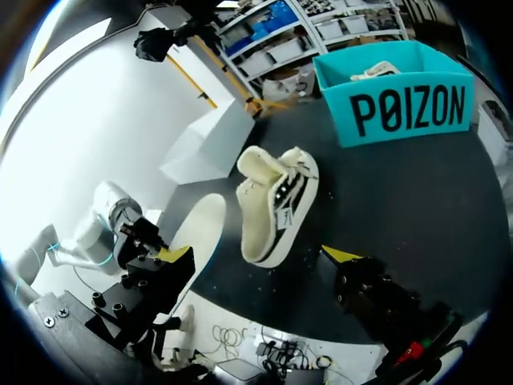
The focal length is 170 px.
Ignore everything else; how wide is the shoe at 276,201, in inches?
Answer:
The true width of the shoe at 276,201 is 5.2in.
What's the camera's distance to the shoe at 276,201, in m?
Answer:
The distance from the camera to the shoe at 276,201 is 0.272m.
